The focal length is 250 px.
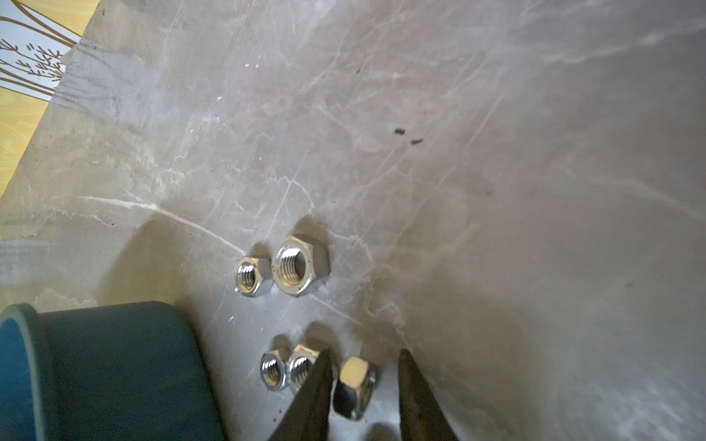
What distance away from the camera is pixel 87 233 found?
0.25m

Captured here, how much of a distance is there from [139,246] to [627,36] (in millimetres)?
300

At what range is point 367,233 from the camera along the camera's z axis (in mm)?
110

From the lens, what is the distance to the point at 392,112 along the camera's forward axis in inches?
4.26

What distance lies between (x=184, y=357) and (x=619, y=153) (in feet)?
0.70

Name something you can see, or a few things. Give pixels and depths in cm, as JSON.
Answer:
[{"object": "gray table", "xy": [497, 192], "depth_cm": 8.9}, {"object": "hex nut", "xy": [357, 384], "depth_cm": 8.8}, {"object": "storage box", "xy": [114, 362], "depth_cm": 11.6}]

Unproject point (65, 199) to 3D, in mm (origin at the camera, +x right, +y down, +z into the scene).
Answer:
(-337, -24, 283)

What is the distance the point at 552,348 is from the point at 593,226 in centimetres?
3.8

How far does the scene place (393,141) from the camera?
0.11 meters

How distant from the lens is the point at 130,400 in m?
0.11

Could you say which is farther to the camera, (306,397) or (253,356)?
(253,356)

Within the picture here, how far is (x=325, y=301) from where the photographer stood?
11.8cm

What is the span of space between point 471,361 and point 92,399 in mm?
154

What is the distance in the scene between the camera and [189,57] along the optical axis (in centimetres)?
18.4

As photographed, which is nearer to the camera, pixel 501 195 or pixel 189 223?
pixel 501 195

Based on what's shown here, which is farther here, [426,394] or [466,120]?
[466,120]

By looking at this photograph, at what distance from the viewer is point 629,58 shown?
0.07 m

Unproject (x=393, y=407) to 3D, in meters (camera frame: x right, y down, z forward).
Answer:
(0.013, 0.070, 0.101)
